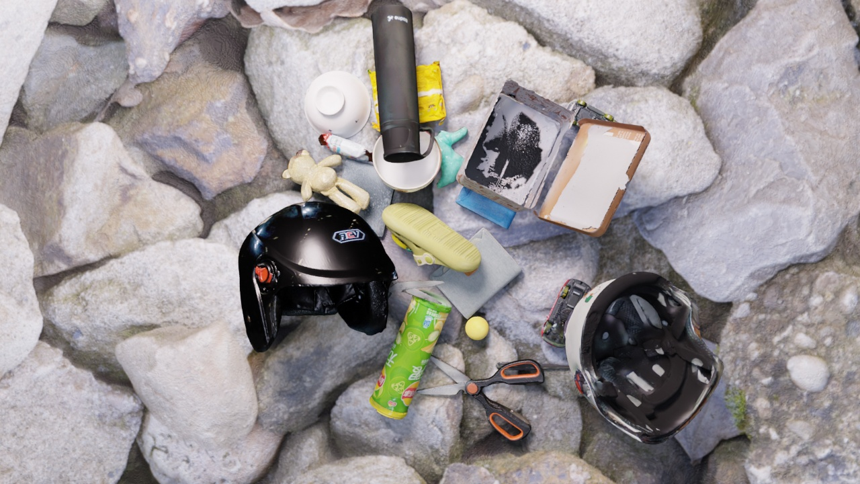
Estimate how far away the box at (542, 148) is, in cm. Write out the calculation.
Edges: (479, 131), (622, 198)
Physical size ~ 24.9 cm
Size in the image = sqrt((622 - 479)**2 + (198 - 131)**2) = 158 px
Focal length ~ 620 px
Depth = focal length * physical size / size in the image = 620 * 24.9 / 158 = 97.7 cm
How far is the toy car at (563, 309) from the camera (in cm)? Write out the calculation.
Edges: (579, 280), (550, 344)
Physical size ~ 12.1 cm
Size in the image = sqrt((579 - 550)**2 + (344 - 280)**2) = 70 px
Depth = focal length * physical size / size in the image = 620 * 12.1 / 70 = 107.2 cm
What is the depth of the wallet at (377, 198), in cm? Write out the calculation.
Edges: (336, 168), (385, 227)
Physical size ~ 13.3 cm
Size in the image = sqrt((385 - 336)**2 + (227 - 168)**2) = 77 px
Depth = focal length * physical size / size in the image = 620 * 13.3 / 77 = 107.1 cm
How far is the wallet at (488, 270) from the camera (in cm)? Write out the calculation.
Edges: (447, 298), (503, 248)
Physical size ~ 13.1 cm
Size in the image = sqrt((503 - 447)**2 + (298 - 248)**2) = 75 px
Depth = focal length * physical size / size in the image = 620 * 13.1 / 75 = 108.3 cm
